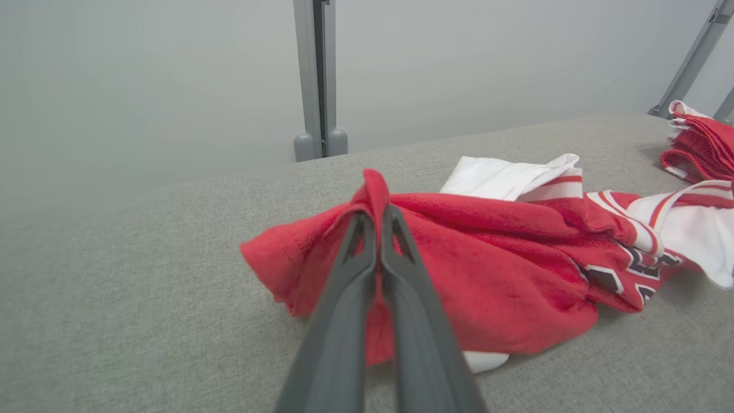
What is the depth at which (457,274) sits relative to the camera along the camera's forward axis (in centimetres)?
13.1

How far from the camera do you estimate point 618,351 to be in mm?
185

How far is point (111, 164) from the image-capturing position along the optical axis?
0.56 meters

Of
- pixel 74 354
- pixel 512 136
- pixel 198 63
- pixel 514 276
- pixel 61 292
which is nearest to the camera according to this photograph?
pixel 514 276

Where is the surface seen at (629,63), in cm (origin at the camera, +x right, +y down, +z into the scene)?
(69.3, -37.7, 77.2)

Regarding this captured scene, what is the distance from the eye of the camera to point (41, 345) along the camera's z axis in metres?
0.19

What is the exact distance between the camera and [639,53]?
759 mm

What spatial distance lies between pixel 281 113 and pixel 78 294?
0.44m

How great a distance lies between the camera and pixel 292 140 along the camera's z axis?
63.6 cm

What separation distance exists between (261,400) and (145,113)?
1.743ft

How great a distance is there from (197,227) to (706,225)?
0.40m

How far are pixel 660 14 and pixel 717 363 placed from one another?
91.9 cm

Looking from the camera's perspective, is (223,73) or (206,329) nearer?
(206,329)

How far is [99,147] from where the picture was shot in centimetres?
53.5

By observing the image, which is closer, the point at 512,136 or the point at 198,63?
the point at 512,136

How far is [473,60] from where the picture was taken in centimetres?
64.0

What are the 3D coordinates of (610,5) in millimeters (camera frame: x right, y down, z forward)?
(542, -448, 645)

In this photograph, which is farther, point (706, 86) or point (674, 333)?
point (706, 86)

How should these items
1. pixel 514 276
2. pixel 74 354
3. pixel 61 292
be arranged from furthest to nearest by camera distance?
pixel 61 292 > pixel 74 354 > pixel 514 276

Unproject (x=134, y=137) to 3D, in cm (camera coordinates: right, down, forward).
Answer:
(-39.0, -11.5, 54.4)

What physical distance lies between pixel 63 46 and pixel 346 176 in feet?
1.50

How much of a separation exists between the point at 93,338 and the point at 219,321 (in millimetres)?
73

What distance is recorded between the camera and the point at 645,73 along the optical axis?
31.99 inches
